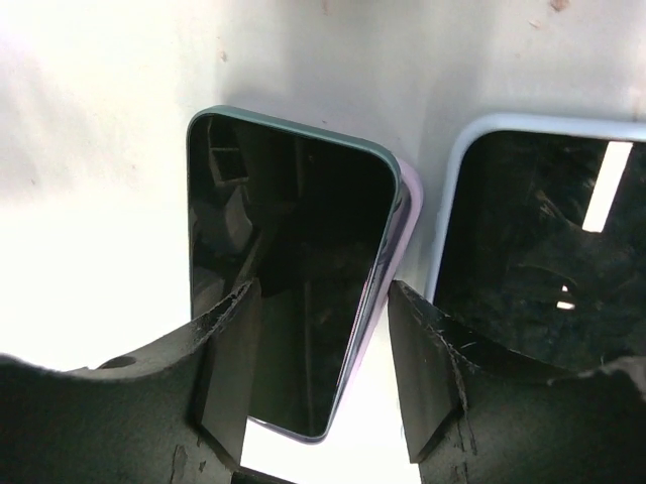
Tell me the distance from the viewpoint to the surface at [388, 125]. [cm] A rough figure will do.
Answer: 13
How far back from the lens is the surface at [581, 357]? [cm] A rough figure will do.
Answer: 13
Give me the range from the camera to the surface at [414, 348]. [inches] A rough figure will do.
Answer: 4
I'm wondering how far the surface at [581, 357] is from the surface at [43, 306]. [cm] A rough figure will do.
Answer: 28
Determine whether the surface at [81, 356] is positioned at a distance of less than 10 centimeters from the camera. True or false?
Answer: False
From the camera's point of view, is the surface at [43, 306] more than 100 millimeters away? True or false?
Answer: True
